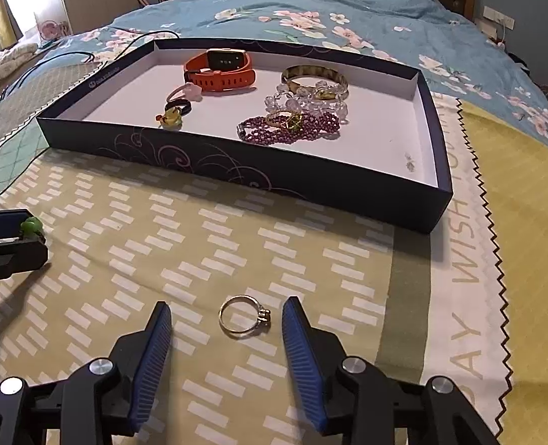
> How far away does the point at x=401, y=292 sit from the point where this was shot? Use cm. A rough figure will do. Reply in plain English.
The estimated depth of the point at x=401, y=292 from the camera is 14 cm.
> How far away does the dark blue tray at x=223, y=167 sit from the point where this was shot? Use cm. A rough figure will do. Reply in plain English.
The estimated depth of the dark blue tray at x=223, y=167 from the camera is 17 cm.
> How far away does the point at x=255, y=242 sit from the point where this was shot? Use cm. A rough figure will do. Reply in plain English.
The estimated depth of the point at x=255, y=242 from the camera is 15 cm.
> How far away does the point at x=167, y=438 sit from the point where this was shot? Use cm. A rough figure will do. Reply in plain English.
The estimated depth of the point at x=167, y=438 from the camera is 9 cm.
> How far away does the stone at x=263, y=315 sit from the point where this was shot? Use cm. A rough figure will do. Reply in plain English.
The estimated depth of the stone at x=263, y=315 from the camera is 13 cm.
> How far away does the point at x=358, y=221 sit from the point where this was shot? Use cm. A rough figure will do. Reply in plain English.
The estimated depth of the point at x=358, y=221 from the camera is 17 cm.
